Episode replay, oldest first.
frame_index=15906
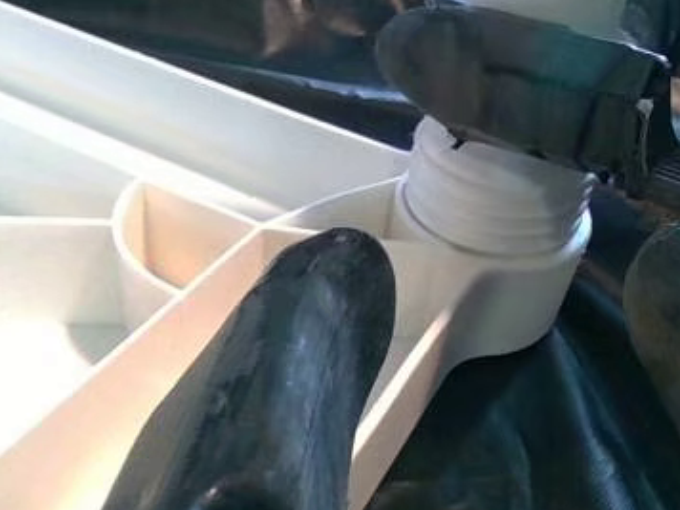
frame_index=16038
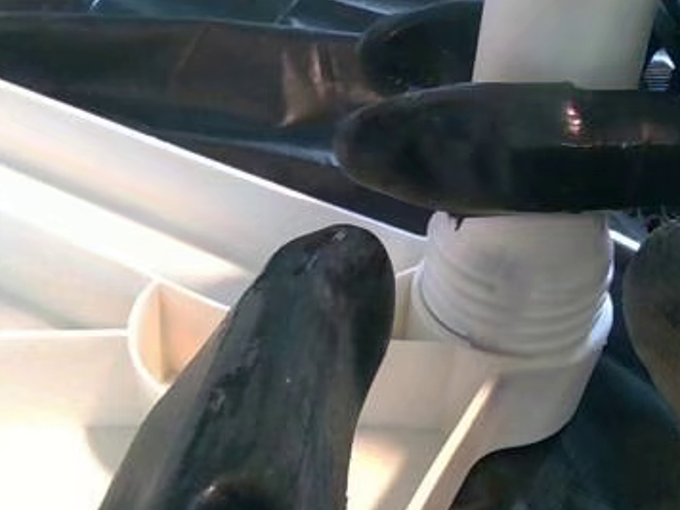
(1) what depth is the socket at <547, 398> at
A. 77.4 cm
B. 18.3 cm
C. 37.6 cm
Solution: B
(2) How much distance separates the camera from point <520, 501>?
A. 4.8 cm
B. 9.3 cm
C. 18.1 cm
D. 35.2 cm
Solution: C
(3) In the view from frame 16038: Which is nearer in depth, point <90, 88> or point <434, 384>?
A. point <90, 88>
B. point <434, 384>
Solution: B
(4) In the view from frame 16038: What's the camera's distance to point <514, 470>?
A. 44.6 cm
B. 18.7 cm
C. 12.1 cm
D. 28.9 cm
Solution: B
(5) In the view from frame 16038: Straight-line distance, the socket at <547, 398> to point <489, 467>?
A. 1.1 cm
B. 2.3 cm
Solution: B
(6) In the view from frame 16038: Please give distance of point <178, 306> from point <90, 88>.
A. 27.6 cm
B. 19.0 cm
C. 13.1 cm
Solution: B
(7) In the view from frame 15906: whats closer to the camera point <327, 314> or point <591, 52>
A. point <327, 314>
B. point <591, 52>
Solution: A
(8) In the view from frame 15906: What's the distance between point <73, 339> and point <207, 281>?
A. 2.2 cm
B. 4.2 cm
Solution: B
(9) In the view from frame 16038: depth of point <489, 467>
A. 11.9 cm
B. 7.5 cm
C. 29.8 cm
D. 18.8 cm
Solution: D
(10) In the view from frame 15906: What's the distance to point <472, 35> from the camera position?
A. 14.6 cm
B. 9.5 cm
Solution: A
